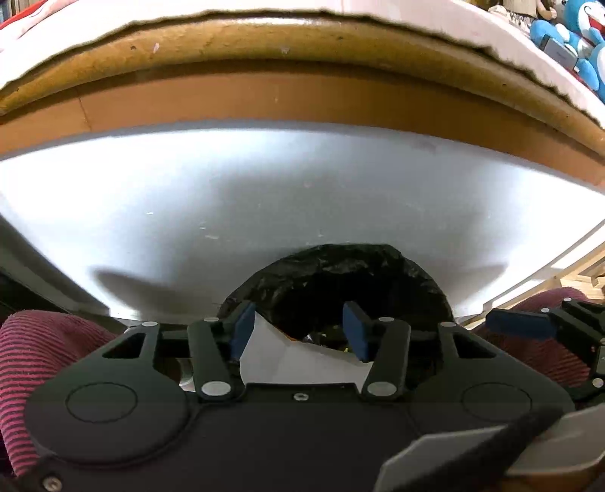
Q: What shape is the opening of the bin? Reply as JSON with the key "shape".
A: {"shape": "round"}
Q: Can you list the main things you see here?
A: I can see a black gripper with blue-tipped fingers, a bin lined with a black bag, a wooden edge with pale cloth above it, a large white surface, striped reddish fabric and some blue and white toys.
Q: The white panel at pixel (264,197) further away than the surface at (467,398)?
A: yes
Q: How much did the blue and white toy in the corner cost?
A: I can't tell the toy's price from a photo.
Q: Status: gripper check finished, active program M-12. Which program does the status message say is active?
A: The active program is M-12.
